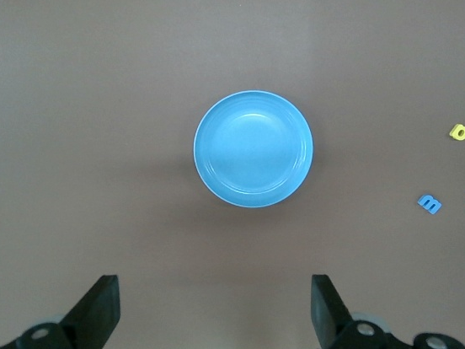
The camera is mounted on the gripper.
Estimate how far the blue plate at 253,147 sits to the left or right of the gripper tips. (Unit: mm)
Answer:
Right: 37 mm.
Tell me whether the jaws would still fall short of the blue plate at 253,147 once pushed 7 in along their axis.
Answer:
Yes.
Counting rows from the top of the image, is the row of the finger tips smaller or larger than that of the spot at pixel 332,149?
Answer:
Larger.
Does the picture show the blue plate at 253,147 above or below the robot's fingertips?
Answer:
Above.
